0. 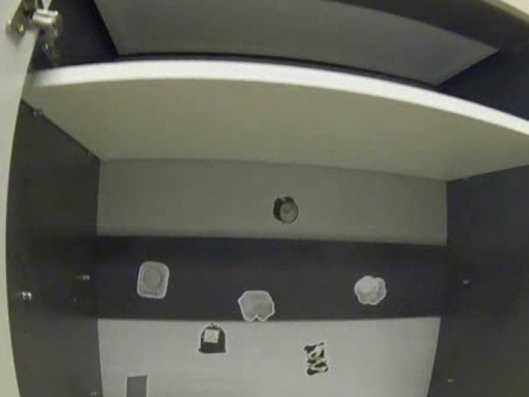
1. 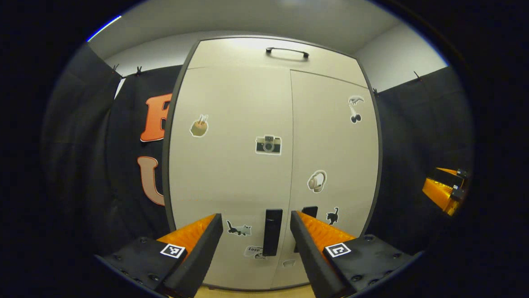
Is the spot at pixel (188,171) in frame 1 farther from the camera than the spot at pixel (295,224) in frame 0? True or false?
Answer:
false
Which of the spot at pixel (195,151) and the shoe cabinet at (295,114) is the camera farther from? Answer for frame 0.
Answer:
the spot at pixel (195,151)
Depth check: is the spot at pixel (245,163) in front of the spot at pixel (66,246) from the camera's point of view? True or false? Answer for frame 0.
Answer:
false
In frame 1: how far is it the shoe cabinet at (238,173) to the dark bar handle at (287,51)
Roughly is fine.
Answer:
approx. 47 centimetres
